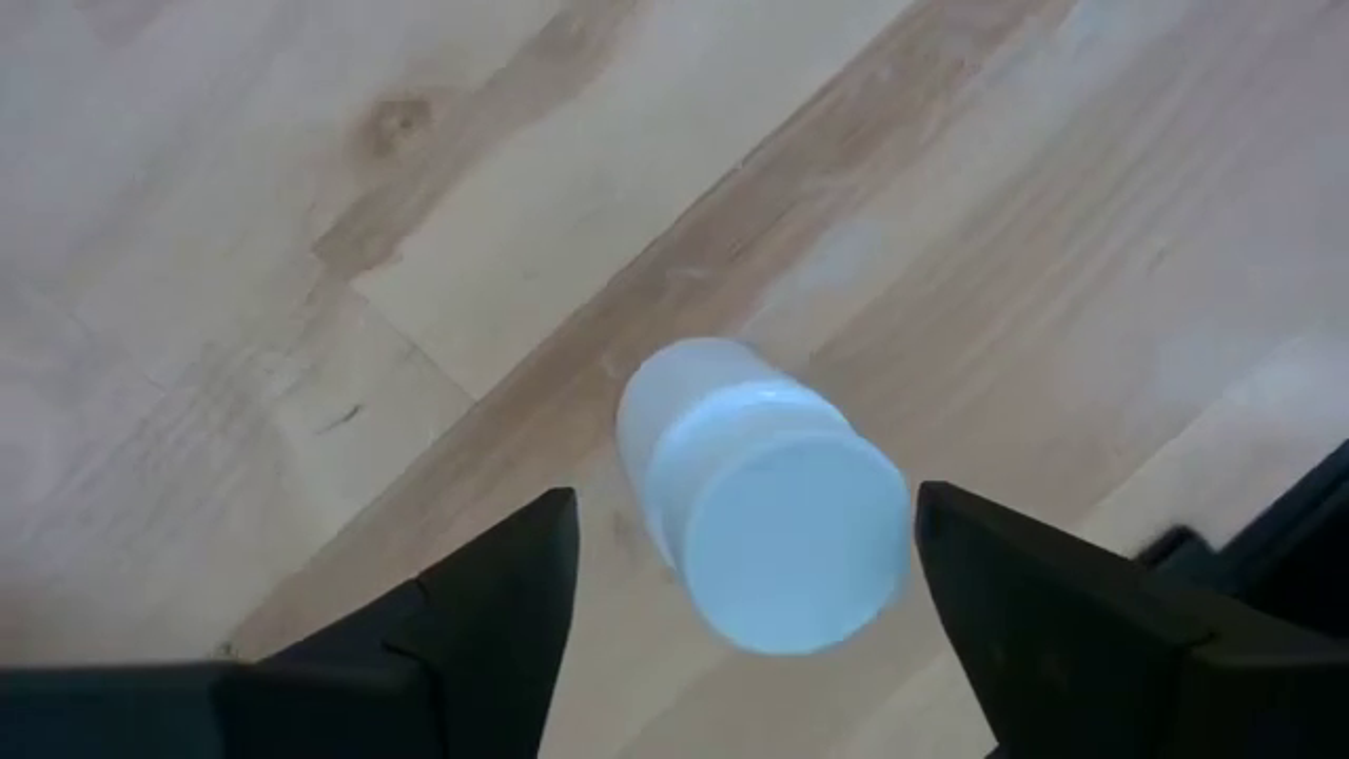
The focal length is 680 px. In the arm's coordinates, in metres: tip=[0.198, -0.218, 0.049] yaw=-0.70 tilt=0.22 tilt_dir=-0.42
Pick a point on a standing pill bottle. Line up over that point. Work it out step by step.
Standing pill bottle: pixel (764, 496)
Going straight down, the gripper lands at: (743, 505)
Error right in the image ≈ 0.000 m
Error up in the image ≈ 0.006 m
Image right, in the arm's axes = (cos(yaw), sin(yaw)) = (cos(-0.70), sin(-0.70)) = (0.765, -0.644)
Image up, in the arm's axes = (-sin(yaw), cos(yaw)) = (0.644, 0.765)
Move = error right · image right + error up · image up = 0.000 · (0.765, -0.644) + 0.006 · (0.644, 0.765) = (0.004, 0.005) m
New position = tip + move = (0.198, -0.218) + (0.004, 0.005) = (0.202, -0.213) m
Distance to move = √(0.004² + 0.005²) = 0.006 m
Lined up before moving (within 0.02 m)? 0.006 < 0.02, so yes
